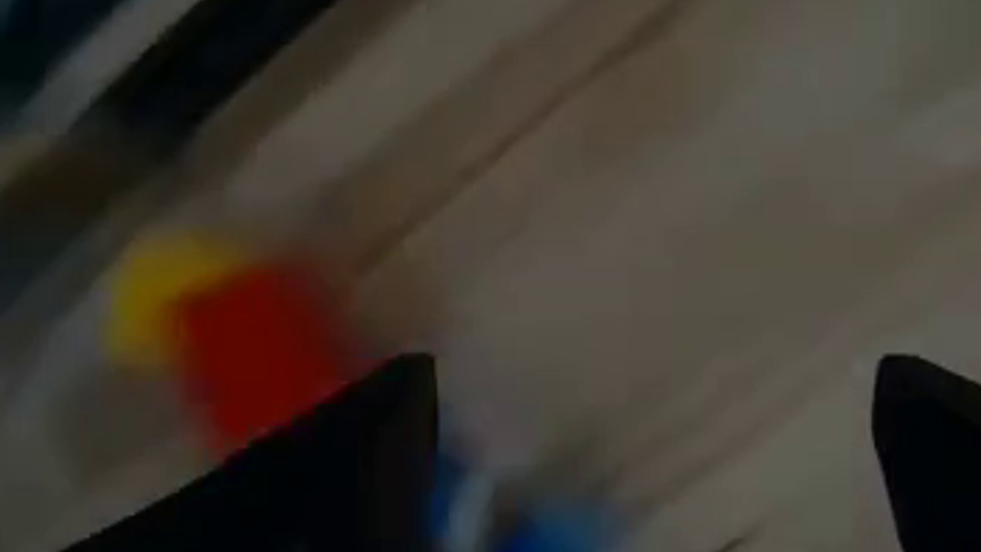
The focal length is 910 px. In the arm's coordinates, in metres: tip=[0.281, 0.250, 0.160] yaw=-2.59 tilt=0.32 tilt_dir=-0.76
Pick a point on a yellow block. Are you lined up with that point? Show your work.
Yellow block: at (180, 261)
Going straight down, the gripper lands at: (672, 288)
Offset right in the picture ≈ -0.135 m
Offset up in the picture ≈ 0.009 m
Picture right, in the arm's axes = (cos(yaw), sin(yaw)) = (cos(-2.59), sin(-2.59)) = (-0.852, -0.524)
Picture up, in the arm's axes = (-sin(yaw), cos(yaw)) = (0.524, -0.852)
Move = offset right × picture right + offset up × picture up = -0.135 × (-0.852, -0.524) + 0.009 × (0.524, -0.852) = (0.120, 0.063) m
New position = tip + move = (0.281, 0.250) + (0.120, 0.063) = (0.401, 0.313) m
Length of the move = √(0.120² + 0.063²) = 0.136 m
Lined up (within 0.02 m)? 0.136 ≥ 0.02, so no
